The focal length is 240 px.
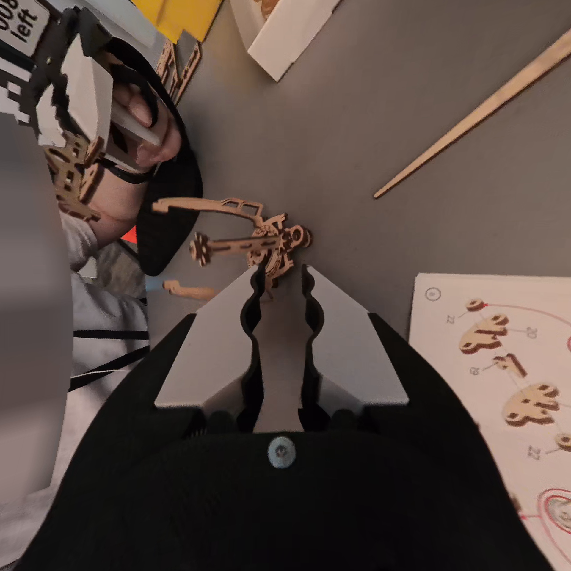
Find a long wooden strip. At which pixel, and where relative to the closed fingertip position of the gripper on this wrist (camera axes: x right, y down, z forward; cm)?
[473,119], offset (8.6, -6.2, -4.5)

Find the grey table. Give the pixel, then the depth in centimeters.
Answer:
(355, 154), 15.1 centimeters

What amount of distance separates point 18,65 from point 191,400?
0.965m

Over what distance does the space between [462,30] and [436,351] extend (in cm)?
15.6

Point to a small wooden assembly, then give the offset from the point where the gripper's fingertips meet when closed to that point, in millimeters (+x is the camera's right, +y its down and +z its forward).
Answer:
[268,244], offset (-10, -15, 7)

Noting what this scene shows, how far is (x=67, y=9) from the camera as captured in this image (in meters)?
0.176

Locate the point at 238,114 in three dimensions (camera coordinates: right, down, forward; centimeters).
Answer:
(-4.8, -17.4, 24.5)

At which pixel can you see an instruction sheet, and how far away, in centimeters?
(495,370), 9.7 centimeters

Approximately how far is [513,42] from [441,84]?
1.05 inches

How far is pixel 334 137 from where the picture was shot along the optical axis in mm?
163

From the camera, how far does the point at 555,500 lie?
0.080 m

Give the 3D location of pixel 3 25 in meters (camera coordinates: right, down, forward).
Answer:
(-0.208, -0.192, 0.177)

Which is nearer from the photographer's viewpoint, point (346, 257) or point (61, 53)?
point (346, 257)

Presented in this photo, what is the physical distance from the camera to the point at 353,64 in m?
0.157

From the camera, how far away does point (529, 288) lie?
94mm

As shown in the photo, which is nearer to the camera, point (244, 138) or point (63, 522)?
point (63, 522)

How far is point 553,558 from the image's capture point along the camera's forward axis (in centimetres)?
7.8

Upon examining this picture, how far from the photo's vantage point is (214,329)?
87 mm

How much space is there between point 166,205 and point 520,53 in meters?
0.192

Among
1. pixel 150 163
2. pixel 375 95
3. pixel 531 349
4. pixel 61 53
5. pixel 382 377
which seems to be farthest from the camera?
pixel 150 163

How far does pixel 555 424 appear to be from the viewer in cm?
8.4
